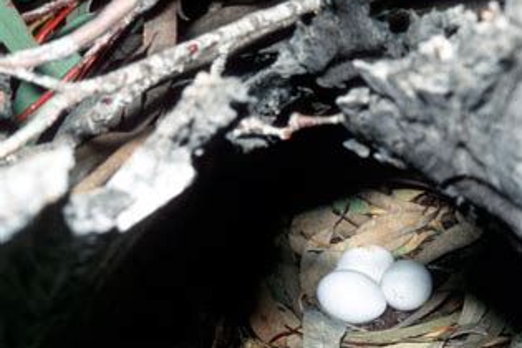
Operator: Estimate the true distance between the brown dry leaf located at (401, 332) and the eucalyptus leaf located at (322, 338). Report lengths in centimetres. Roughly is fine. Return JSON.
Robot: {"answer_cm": 3}
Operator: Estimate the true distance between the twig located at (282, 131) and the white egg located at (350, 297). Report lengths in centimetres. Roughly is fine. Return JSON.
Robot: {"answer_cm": 14}
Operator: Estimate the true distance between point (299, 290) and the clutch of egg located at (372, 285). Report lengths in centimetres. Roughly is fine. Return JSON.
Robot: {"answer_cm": 3}
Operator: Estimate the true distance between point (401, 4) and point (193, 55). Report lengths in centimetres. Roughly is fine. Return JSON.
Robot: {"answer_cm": 8}
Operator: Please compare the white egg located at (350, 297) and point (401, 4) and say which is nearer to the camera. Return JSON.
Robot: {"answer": "point (401, 4)"}
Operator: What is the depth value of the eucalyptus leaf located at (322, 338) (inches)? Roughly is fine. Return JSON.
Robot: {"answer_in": 20}
